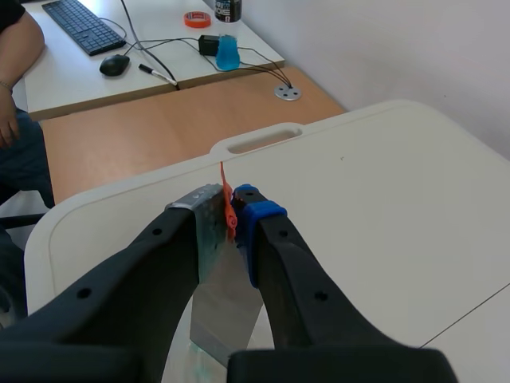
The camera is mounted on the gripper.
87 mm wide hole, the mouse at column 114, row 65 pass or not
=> Yes
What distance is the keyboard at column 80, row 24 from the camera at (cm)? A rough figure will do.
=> 96
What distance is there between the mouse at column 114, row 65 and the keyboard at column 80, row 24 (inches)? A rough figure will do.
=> 12
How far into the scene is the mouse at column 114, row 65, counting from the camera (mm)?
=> 816
